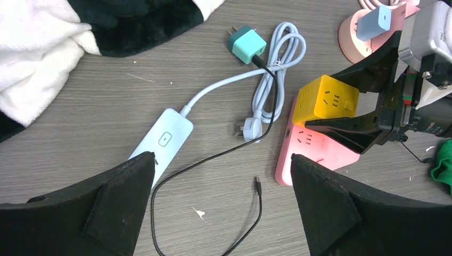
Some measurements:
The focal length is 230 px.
Looking at this photo, which side of the yellow cube socket adapter seen at (327,100) holds the teal adapter seen at (247,45), left or right?
=> left
If rows were numbered upward starting from the bottom edge, which of the yellow cube socket adapter seen at (327,100) or the teal adapter seen at (247,45) would be in a higher-numbered row?
=> the teal adapter
If you removed whichever of the teal adapter seen at (247,45) or the yellow cube socket adapter seen at (327,100) is further left in the image, which would remain?
=> the yellow cube socket adapter
